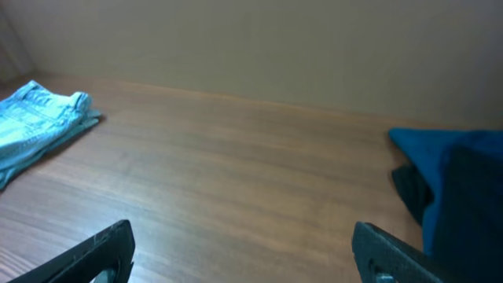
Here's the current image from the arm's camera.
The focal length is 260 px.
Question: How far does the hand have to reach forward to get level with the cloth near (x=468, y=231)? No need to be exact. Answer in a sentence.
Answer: The cloth near (x=468, y=231) lies ahead of the gripper tips, along the gripper axis, by 167mm.

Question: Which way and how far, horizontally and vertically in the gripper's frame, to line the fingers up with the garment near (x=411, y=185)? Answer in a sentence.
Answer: To line the gripper up with the garment near (x=411, y=185) in its own frame, it should move 253mm to the right and 157mm down.

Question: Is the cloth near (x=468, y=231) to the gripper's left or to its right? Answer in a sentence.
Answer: To bring the tool in line with the cloth near (x=468, y=231), nudge it right.

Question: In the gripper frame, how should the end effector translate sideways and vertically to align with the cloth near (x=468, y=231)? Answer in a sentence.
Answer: To line the gripper up with the cloth near (x=468, y=231) in its own frame, it should move 270mm to the right and 160mm down.

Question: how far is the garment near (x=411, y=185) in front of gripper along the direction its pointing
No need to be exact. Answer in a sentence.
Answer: In the gripper's forward direction, the gap from the tips to the garment near (x=411, y=185) measures 263mm.

